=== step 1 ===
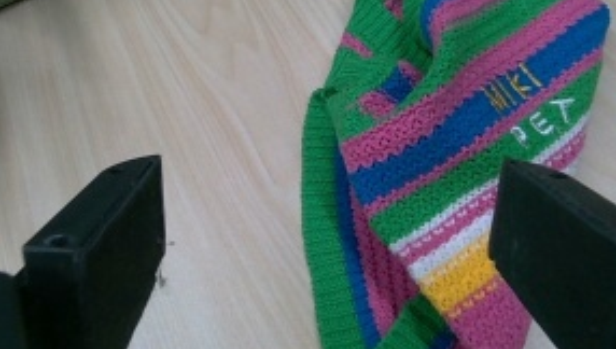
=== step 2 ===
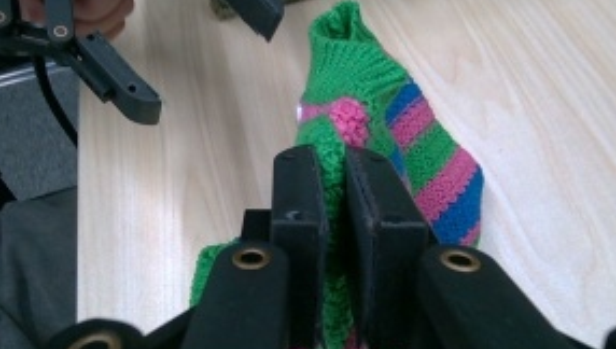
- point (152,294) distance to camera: 24.0 cm
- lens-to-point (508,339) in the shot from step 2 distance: 5.5 cm
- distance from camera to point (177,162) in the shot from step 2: 27.9 cm
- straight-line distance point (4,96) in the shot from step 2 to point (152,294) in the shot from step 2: 122.7 cm
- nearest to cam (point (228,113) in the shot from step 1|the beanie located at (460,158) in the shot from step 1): the beanie located at (460,158) in the shot from step 1
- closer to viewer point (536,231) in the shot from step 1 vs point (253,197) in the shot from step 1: point (536,231) in the shot from step 1
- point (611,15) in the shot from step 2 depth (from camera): 30.1 cm
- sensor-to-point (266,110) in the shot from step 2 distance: 29.2 cm
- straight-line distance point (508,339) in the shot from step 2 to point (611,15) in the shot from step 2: 32.1 cm
